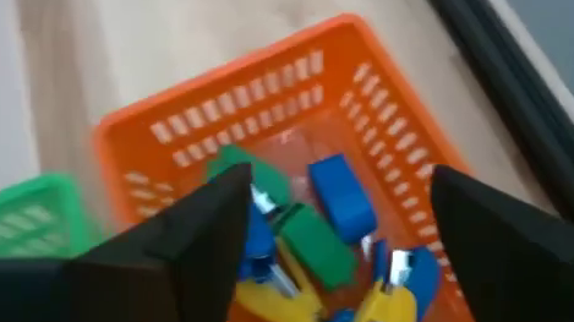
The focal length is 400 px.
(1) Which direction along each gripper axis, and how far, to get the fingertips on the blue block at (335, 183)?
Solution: You'd move 0.3 cm to the right, 3.5 cm down and 5.7 cm forward.
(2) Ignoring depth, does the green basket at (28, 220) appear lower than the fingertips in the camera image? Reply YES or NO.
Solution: YES.
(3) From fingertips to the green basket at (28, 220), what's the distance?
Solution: Looks like 12.0 cm.
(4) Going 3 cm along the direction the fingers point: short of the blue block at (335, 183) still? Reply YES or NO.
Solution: YES
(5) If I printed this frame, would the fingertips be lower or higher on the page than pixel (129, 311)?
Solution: The fingertips are higher in the frame.
